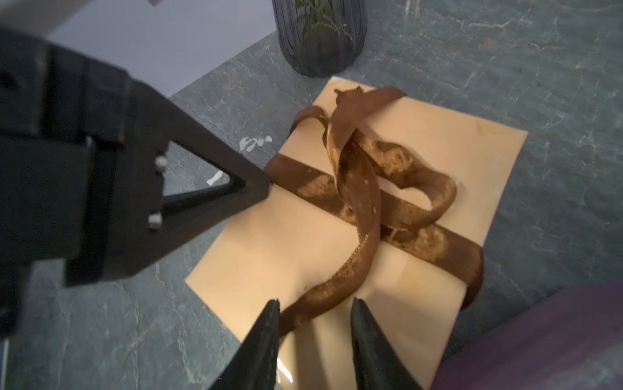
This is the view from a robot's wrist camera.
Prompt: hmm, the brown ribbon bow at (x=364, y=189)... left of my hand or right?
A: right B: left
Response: A

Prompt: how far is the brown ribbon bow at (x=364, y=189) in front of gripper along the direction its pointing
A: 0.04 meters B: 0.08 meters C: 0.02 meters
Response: A

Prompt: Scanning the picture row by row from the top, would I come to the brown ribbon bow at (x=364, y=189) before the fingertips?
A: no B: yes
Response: B

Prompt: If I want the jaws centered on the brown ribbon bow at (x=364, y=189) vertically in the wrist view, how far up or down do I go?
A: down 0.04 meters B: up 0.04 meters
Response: B

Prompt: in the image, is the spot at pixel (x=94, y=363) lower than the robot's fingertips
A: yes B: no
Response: A

